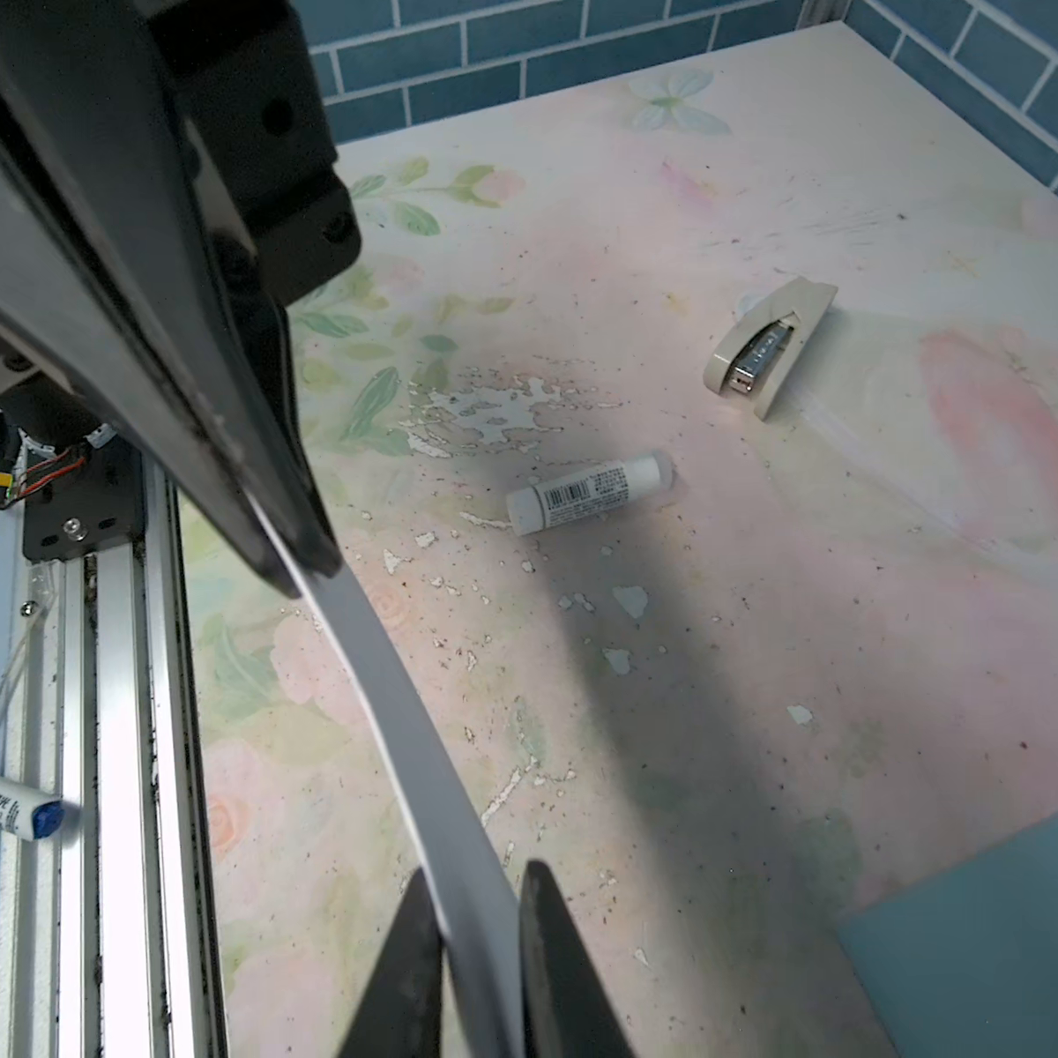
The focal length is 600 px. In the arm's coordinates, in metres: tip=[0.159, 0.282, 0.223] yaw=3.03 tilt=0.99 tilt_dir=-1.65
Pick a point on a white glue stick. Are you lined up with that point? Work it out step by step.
White glue stick: at (595, 490)
Spot straight below the gripper: (465, 895)
Error right in the image ≈ 0.068 m
Error up in the image ≈ 0.200 m
Image right, in the arm's axes = (cos(yaw), sin(yaw)) = (cos(3.03), sin(3.03)) = (-0.994, 0.111)
Image up, in the arm's axes = (-sin(yaw), cos(yaw)) = (-0.111, -0.994)
Move = error right × image right + error up × image up = 0.068 × (-0.994, 0.111) + 0.200 × (-0.111, -0.994) = (-0.090, -0.191) m
New position = tip + move = (0.159, 0.282) + (-0.090, -0.191) = (0.069, 0.091) m
Distance to move = √((-0.090)² + (-0.191)²) = 0.211 m
Lined up (within 0.02 m)? 0.211 ≥ 0.02, so no
